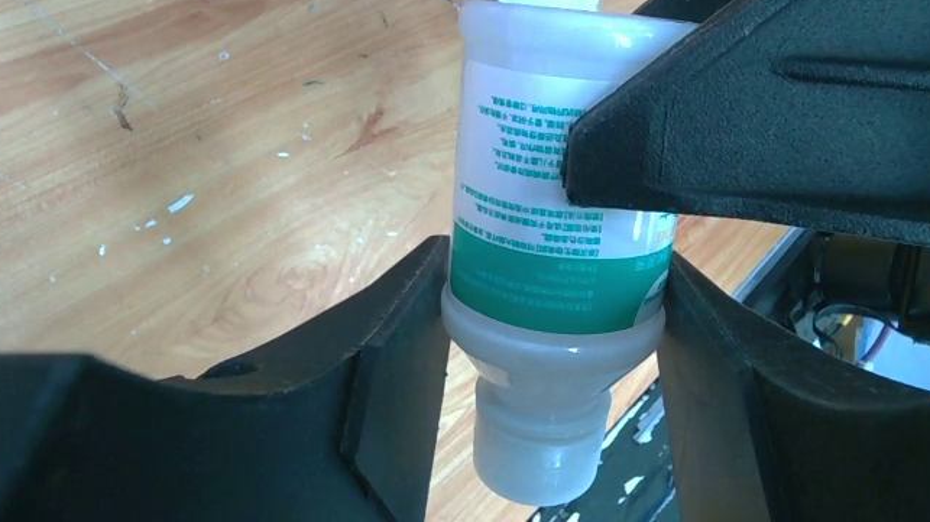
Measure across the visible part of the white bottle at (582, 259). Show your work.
True size ≈ 3.9 cm
Endpoints: (453, 248), (665, 267)
Size in the image = √((665 − 453)² + (267 − 248)²) = 213 px
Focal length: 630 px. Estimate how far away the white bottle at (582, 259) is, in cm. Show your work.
Distance = focal length × true size ÷ size in the image = 630 × 3.9 ÷ 213 = 11.5 cm
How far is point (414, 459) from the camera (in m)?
0.102
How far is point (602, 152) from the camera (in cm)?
9.4
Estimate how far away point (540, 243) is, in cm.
10.5
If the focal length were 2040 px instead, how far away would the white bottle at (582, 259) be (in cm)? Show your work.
Distance = focal length × true size ÷ size in the image = 2040 × 3.9 ÷ 213 = 37.4 cm
